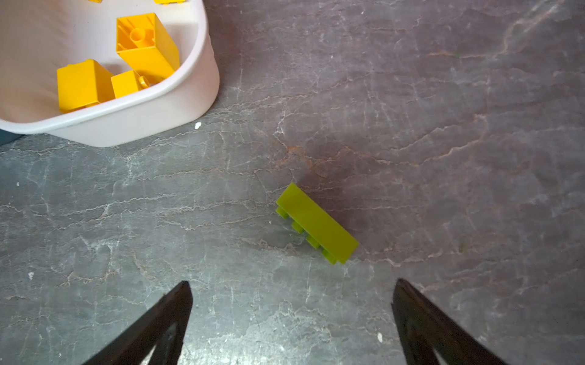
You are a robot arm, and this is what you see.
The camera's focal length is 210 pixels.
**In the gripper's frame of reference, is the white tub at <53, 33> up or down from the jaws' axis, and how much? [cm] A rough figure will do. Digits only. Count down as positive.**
-11

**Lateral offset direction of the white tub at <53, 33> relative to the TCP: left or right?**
left

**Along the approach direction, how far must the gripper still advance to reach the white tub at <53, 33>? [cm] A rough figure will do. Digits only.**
18

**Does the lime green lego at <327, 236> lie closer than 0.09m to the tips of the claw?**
yes

